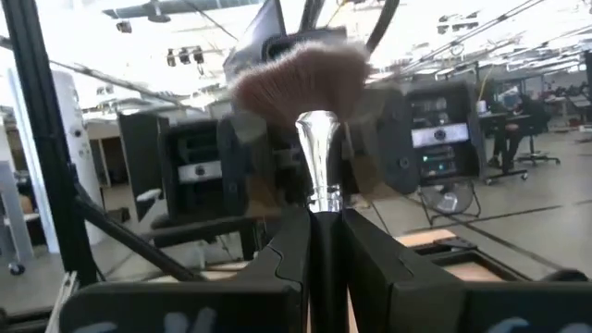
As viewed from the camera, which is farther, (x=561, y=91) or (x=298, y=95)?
(x=561, y=91)

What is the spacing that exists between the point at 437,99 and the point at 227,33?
4.577 meters

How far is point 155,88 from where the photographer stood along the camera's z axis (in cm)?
432.2

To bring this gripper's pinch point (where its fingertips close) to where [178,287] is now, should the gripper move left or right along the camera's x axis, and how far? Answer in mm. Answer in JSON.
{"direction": "left", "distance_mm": 25}

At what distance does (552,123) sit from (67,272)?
5947mm

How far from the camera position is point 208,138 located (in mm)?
182

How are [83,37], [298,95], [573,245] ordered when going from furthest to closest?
[83,37] > [573,245] > [298,95]

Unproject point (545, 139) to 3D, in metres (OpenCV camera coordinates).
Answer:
(3.792, -0.428, 4.555)

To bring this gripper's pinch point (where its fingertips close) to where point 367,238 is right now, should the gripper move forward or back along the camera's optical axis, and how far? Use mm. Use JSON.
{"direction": "back", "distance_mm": 28}

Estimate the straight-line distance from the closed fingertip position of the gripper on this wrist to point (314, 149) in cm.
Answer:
2.6

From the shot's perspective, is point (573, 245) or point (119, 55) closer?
point (573, 245)

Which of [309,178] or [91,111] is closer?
[309,178]

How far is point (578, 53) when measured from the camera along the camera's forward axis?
4371 millimetres

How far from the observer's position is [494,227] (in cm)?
278.3

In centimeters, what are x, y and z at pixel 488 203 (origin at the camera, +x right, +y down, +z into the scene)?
(217.0, 40.5, 338.2)

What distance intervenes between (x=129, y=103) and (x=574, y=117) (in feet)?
21.681

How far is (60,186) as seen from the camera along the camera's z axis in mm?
503

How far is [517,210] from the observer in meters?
3.070

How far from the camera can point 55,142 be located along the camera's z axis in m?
0.501

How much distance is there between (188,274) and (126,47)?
459.1 centimetres

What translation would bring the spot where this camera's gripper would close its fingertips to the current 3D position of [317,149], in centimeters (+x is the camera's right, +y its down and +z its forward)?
(-0.3, -2.5, 0.4)

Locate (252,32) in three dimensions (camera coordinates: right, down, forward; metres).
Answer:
(-0.150, -0.457, 1.020)

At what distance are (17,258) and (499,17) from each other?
725.3 centimetres

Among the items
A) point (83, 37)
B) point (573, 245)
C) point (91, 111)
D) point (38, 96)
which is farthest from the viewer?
point (91, 111)

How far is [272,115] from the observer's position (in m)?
0.129

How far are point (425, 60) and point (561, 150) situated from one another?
8.098 ft

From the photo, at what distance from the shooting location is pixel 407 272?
62 mm
